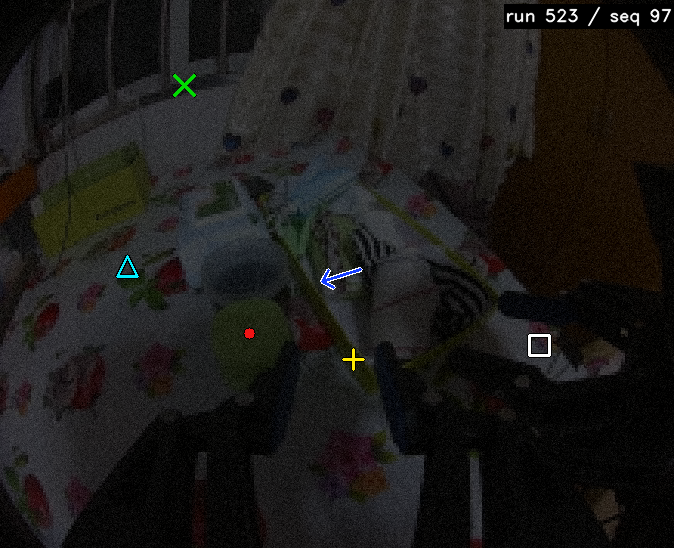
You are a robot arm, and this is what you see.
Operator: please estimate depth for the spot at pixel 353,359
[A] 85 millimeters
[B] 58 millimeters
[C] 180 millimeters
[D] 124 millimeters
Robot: [C]
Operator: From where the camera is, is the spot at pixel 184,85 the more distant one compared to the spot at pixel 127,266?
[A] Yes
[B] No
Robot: [A]
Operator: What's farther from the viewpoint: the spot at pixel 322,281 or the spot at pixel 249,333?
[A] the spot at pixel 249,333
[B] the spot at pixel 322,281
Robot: [B]
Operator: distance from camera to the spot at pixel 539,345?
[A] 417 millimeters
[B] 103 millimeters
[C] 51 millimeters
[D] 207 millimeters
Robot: [D]
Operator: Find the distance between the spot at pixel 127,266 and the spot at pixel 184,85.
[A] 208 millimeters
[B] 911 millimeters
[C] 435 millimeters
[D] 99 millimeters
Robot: [C]
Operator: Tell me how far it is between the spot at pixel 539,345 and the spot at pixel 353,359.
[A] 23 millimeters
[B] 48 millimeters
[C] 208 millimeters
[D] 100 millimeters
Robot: [C]
